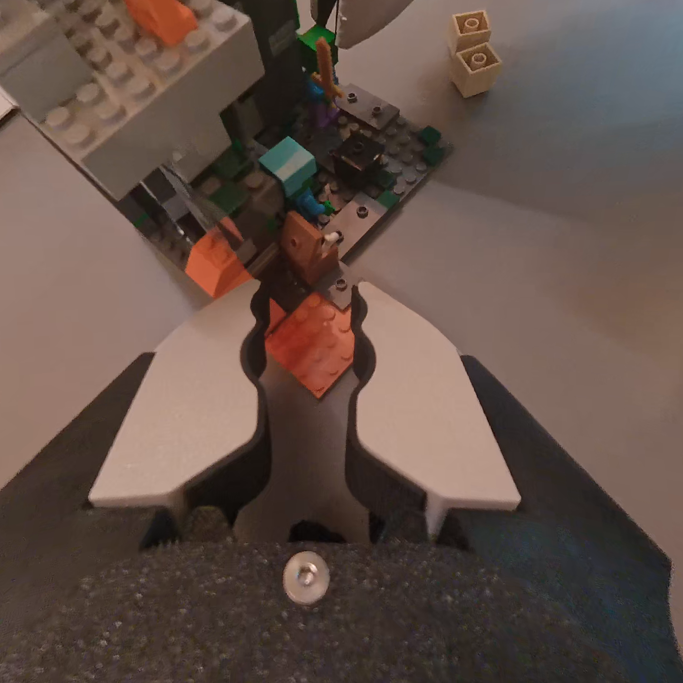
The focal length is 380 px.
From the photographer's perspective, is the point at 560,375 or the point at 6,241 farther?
the point at 6,241

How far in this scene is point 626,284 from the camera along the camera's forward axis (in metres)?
0.156

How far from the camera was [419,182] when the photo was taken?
0.577 ft

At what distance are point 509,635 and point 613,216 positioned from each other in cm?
17.2

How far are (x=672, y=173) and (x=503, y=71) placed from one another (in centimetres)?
9.1

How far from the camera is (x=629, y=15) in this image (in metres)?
0.197

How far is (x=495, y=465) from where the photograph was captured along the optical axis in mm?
72

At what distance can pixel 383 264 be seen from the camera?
16.5 centimetres

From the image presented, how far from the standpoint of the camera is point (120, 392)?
7.8 cm

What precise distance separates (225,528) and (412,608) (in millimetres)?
28

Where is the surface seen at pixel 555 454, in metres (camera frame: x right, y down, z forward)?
(0.039, 0.020, 0.075)

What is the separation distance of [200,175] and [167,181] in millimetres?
19

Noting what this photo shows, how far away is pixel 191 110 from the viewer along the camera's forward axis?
0.263ft

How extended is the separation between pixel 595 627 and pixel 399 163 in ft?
0.562

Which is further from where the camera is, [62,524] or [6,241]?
[6,241]

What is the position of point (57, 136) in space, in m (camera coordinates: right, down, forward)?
(-0.060, -0.044, 0.073)

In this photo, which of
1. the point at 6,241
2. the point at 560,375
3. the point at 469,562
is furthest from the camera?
the point at 6,241

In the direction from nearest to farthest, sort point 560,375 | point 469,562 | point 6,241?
point 469,562 → point 560,375 → point 6,241

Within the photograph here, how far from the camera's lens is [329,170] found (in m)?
0.172

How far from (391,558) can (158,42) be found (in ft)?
0.352

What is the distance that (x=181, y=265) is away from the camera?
0.160 m

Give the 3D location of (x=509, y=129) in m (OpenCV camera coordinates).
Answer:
(0.079, -0.103, 0.181)
